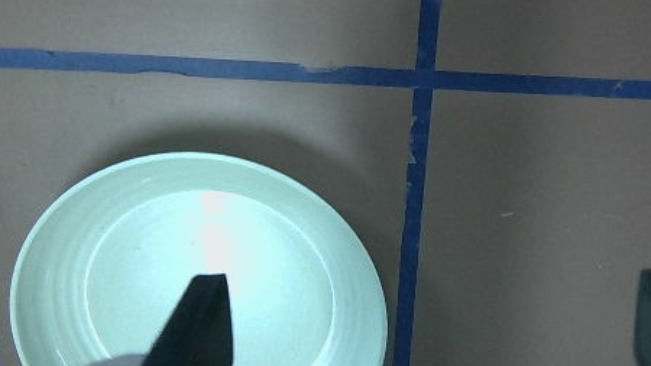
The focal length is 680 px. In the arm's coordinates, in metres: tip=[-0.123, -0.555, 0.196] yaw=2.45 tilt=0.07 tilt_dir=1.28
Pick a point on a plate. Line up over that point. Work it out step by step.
Plate: at (109, 258)
Going straight down, the gripper lands at: (403, 103)
Offset right in the picture ≈ -0.158 m
Offset up in the picture ≈ -0.080 m
Picture right, in the arm's axes = (cos(yaw), sin(yaw)) = (cos(2.45), sin(2.45)) = (-0.770, 0.638)
Picture up, in the arm's axes = (-sin(yaw), cos(yaw)) = (-0.638, -0.770)
Move = offset right · picture right + offset up · picture up = -0.158 · (-0.770, 0.638) + (-0.080) · (-0.638, -0.770) = (0.173, -0.039) m
New position = tip + move = (-0.123, -0.555) + (0.173, -0.039) = (0.050, -0.594) m
Distance to move = √(0.173² + (-0.039)²) = 0.177 m
Already lined up (within 0.02 m)? 0.177 ≥ 0.02, so no
